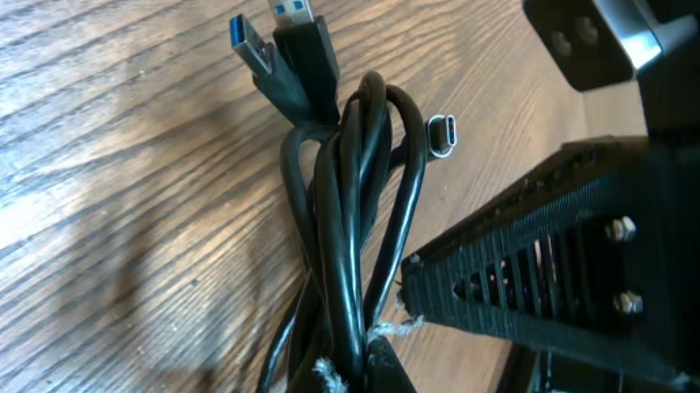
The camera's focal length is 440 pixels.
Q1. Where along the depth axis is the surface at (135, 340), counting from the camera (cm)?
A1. In this image, the depth of the surface at (135, 340) is roughly 14.7 centimetres.

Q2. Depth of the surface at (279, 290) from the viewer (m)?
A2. The depth of the surface at (279, 290) is 0.199 metres.

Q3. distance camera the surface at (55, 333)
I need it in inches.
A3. The range from the camera to the surface at (55, 333) is 5.1 inches.

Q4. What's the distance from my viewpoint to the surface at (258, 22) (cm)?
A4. The depth of the surface at (258, 22) is 19.0 centimetres.

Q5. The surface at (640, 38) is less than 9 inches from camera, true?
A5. Yes

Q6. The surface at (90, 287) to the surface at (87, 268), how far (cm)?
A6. Straight-line distance, the surface at (90, 287) to the surface at (87, 268): 0.6 centimetres.

